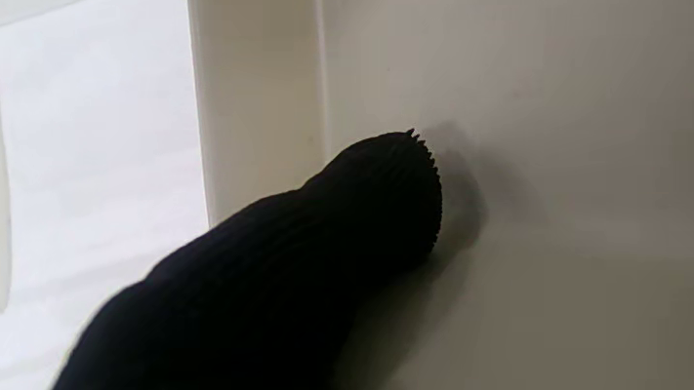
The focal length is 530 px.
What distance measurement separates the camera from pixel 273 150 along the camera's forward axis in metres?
0.17

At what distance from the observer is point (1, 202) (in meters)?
0.25

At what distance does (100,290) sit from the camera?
0.755 ft

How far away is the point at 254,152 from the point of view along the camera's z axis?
16.7 cm

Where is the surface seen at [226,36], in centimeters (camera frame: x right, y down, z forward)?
(-3.6, -4.8, 17.2)

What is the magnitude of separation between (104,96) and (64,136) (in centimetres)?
2.5

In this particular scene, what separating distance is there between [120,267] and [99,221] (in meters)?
0.02

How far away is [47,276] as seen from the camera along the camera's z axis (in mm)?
236

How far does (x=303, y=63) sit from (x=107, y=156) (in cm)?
12.1

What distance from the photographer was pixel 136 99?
25.2 centimetres

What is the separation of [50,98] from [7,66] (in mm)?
29

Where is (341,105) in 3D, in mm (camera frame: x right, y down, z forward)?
(-1, -25, 158)

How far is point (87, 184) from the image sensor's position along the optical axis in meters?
0.24

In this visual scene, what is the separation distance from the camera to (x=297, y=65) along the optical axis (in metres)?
0.17

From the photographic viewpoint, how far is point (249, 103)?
0.556ft

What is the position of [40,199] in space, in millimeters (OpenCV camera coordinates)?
(-131, 3, 246)
